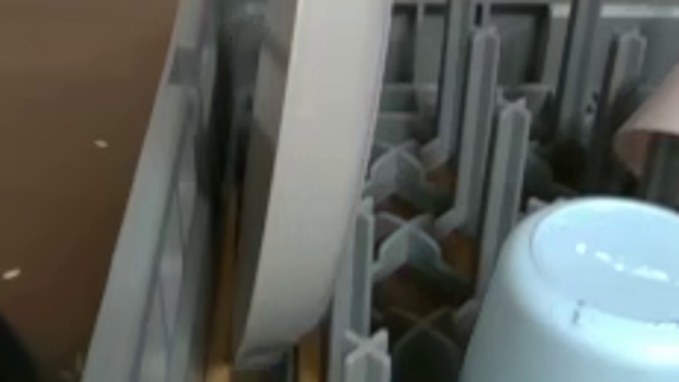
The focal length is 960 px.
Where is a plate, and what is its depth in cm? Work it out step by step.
Pixel: (324, 45)
Edges: (279, 47), (382, 57)
Size in pixels = √((382 − 279)² + (57 − 47)²) = 103 px
Physical size ≈ 1.9 cm
Distance from the camera = focal length × physical size ÷ size in pixels = 960 × 1.9 ÷ 103 = 17.7 cm
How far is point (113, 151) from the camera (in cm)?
46.3
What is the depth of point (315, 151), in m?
0.184
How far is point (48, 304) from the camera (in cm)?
37.0
